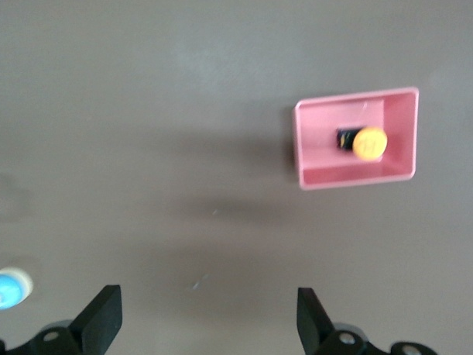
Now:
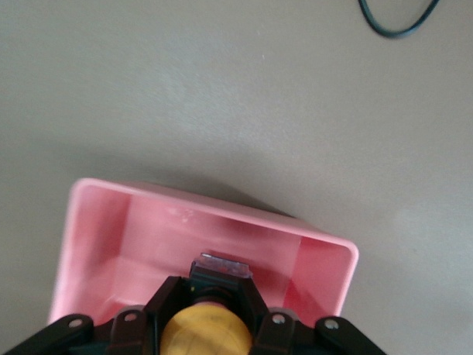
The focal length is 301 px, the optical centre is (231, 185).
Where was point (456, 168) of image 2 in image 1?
[456, 32]
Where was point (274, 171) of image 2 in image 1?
[358, 72]
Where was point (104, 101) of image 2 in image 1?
[266, 69]
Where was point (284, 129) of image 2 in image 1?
[357, 48]
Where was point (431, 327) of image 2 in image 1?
[464, 123]
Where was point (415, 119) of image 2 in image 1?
[425, 15]
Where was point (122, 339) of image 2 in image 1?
on the gripper
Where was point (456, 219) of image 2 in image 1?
[463, 60]
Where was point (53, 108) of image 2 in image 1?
[244, 82]
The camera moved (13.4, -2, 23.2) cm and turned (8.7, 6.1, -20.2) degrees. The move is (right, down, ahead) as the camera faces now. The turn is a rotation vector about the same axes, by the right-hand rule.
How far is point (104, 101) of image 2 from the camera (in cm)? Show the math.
Match in image 1: (266, 69)
Lens distortion: small
Without the rotation = (266, 69) rotated by (-8.7, -6.1, 20.2) degrees = (262, 132)
Shift in x = 262 − 104 = 158 px
Pixels from centre = 262 − 231 = 31 px
Depth = (focal length × move right − pixels from centre × move ahead) ÷ shift = (301 × 13.4 − 31 × 23.2) ÷ 158 = (4033.4 − 719.2) ÷ 158 = 3314.2 ÷ 158 = 21.0 cm
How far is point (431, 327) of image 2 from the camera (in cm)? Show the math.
Match in image 1: (464, 123)
Lens distortion: small
Without the rotation = (464, 123) rotated by (-8.7, -6.1, 20.2) degrees = (416, 244)
Shift in y = 244 − 327 = -83 px
Pixels from centre = 244 − 185 = 59 px
Depth = (focal length × move down − pixels from centre × move ahead) ÷ shift = (301 × (-2) − 59 × 23.2) ÷ (-83) = (-602 − 1368.8) ÷ (-83) = -1970.8 ÷ (-83) = 23.7 cm
